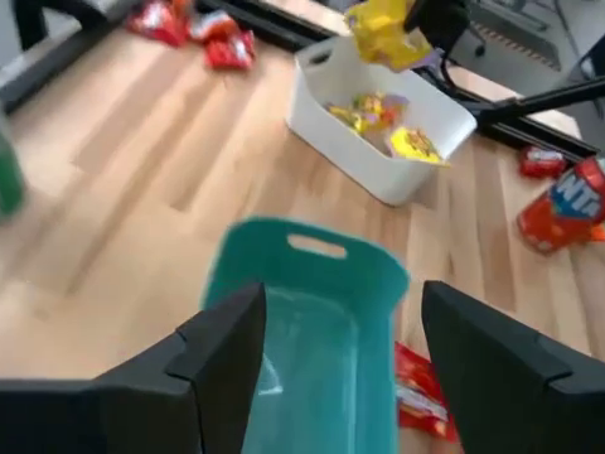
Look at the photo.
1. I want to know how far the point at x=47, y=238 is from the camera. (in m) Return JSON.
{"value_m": 0.329}
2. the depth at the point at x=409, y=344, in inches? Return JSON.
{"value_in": 14.5}
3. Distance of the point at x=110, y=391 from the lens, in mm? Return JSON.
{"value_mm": 36}
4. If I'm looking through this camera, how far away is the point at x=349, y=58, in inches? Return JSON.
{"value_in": 20.6}
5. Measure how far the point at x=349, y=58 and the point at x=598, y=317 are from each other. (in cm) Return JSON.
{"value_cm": 43.0}
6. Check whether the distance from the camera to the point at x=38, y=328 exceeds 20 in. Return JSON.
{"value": false}
